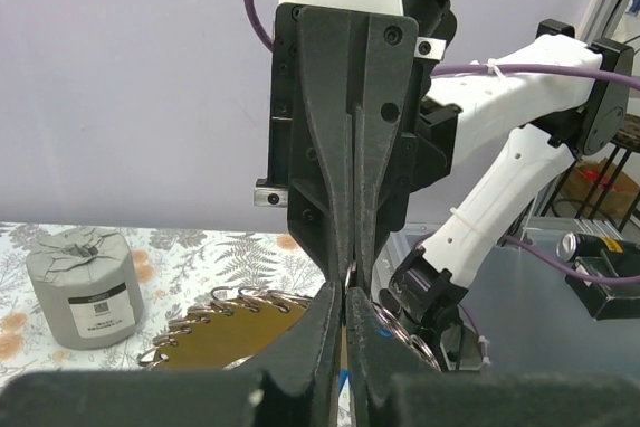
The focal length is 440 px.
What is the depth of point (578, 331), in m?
0.69
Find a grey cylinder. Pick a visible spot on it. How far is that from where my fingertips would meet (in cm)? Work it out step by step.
Where the fingertips would meet: pixel (343, 294), depth ~ 14.9 cm
Grey cylinder: pixel (82, 271), depth ~ 48.8 cm
Ahead = object depth - fingertip depth = 48.8 - 14.9 = 33.9 cm
Right of the fingertips ~ -29.7 cm
Down from the fingertips ~ 1.6 cm
Total distance = sqrt(ahead**2 + right**2 + down**2) = sqrt(33.9**2 + (-29.7)**2 + 1.6**2) = 45.1 cm
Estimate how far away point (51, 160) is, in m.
0.68
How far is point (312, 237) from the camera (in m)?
0.20
